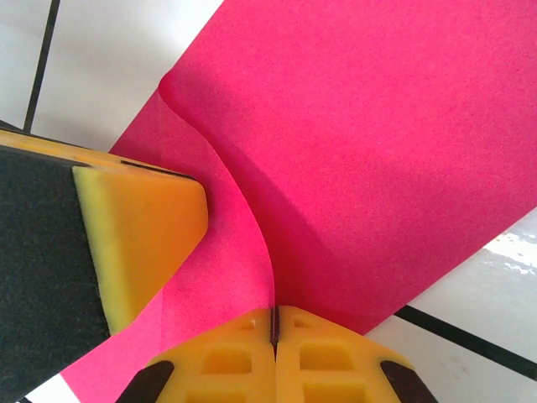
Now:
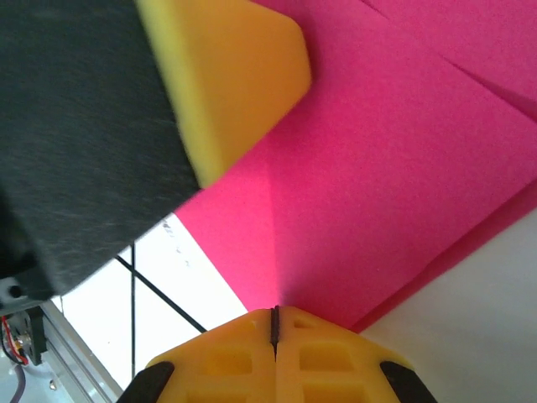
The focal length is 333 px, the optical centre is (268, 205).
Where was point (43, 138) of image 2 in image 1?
out of view
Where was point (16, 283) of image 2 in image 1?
out of view
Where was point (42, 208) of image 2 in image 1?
out of view
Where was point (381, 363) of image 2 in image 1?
on the gripper
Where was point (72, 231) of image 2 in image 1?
out of view
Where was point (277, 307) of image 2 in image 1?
on the gripper
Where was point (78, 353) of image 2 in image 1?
out of view
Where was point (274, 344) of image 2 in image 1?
on the gripper
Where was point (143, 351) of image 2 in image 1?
out of view
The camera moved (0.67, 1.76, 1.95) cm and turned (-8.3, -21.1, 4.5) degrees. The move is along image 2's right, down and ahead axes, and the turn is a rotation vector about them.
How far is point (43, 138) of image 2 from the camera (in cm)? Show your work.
Same point in image 1: out of view, so can't triangulate
Depth ≈ 5.1 cm
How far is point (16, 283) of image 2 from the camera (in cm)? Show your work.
Same point in image 1: out of view, so can't triangulate
Depth ≈ 6.8 cm
